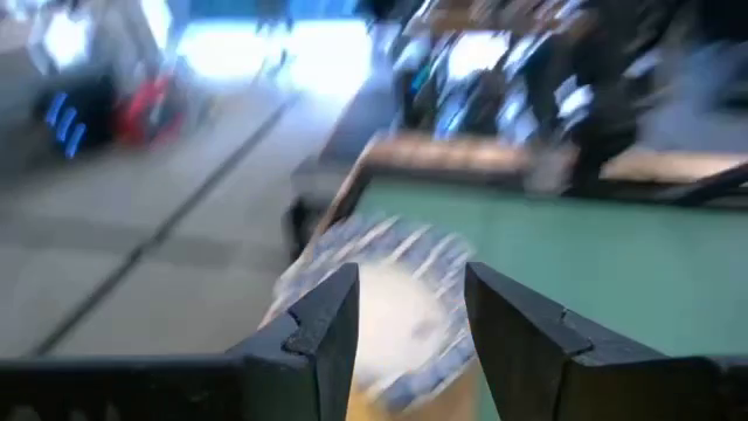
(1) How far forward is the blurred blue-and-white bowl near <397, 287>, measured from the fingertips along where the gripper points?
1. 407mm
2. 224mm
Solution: 2
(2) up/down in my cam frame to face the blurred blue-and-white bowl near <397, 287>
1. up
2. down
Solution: 2
